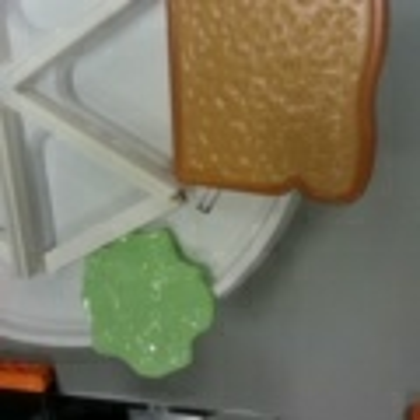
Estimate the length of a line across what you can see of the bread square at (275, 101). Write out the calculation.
Physical span ≈ 7.8 cm
Opposite edges: (173, 101), (372, 101)
Apparent span = 372 − 173 = 199 px
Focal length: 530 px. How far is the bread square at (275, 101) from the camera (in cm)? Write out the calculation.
Distance = focal length × physical span ÷ apparent span = 530 × 7.8 ÷ 199 = 20.8 cm
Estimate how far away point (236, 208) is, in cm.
24.1
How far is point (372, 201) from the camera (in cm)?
31.2
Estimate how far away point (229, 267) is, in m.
0.249
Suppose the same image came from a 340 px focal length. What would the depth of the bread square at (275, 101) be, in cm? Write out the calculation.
Distance = focal length × physical span ÷ apparent span = 340 × 7.8 ÷ 199 = 13.3 cm
